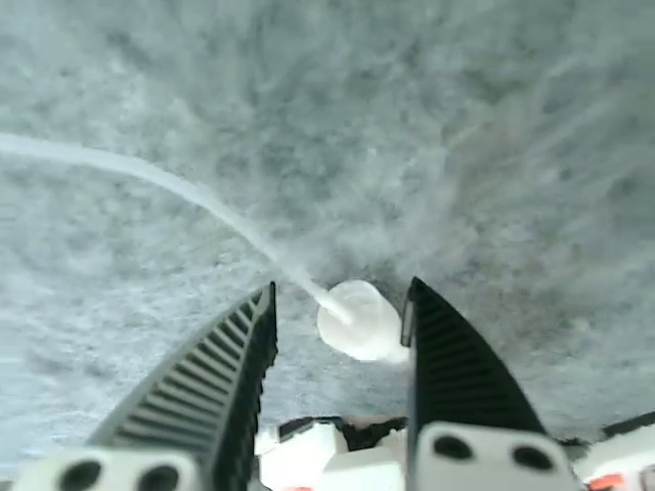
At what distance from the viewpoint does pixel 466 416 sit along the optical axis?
3.30 inches

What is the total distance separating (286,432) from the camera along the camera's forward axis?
24.7 centimetres

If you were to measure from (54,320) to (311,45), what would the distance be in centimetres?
12.6

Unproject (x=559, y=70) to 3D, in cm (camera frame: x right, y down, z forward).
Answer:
(4.8, -3.7, 9.6)

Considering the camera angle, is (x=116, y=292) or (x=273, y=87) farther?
(x=116, y=292)

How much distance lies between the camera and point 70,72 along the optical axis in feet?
0.29

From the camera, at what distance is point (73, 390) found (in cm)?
19.6

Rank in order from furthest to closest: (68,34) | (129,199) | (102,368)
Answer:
(102,368), (129,199), (68,34)

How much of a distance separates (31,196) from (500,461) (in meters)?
0.11

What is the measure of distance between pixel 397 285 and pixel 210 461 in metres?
0.09

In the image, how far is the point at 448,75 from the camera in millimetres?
95

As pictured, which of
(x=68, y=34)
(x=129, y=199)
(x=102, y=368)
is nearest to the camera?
(x=68, y=34)

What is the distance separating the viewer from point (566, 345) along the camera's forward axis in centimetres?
19.8

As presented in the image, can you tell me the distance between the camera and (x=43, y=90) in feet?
0.30

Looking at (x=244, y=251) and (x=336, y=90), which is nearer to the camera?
(x=336, y=90)

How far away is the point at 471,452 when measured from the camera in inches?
2.88

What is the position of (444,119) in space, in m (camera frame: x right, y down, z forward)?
(0.026, -0.029, 0.103)

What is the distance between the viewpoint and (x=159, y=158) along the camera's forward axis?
0.344 feet

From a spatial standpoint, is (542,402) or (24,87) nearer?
(24,87)

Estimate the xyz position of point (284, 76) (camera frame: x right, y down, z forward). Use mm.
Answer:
(-8, -34, 92)

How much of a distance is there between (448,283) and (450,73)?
0.08 meters

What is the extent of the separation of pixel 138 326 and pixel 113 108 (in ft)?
0.29

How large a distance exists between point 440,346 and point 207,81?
0.243ft
